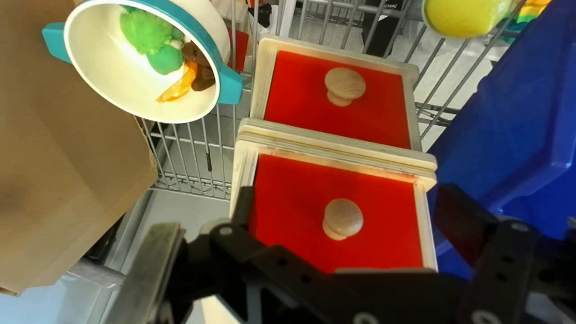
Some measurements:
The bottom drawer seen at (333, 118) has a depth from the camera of 254 mm.
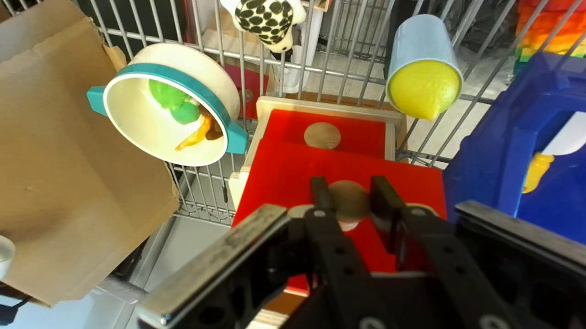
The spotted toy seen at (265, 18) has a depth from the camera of 239 mm.
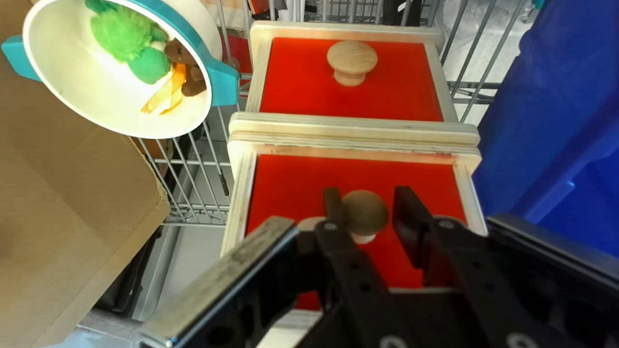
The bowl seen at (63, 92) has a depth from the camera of 267 mm.
